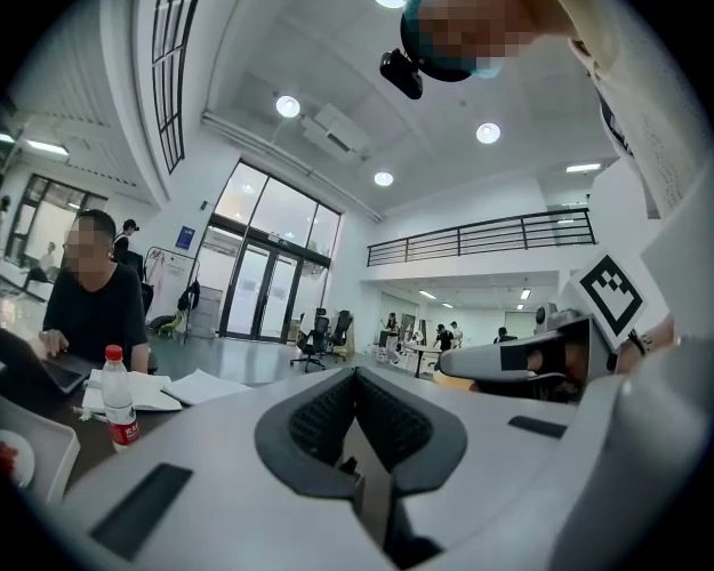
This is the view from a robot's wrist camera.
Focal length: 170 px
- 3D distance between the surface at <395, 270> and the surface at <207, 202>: 206.9 inches.
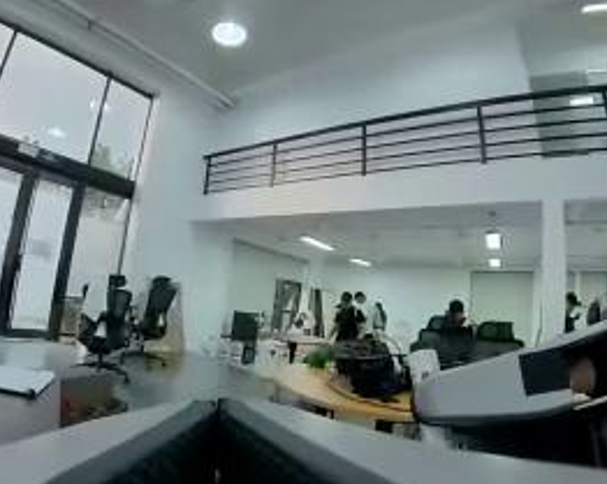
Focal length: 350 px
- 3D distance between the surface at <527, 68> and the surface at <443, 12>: 55.9 inches.
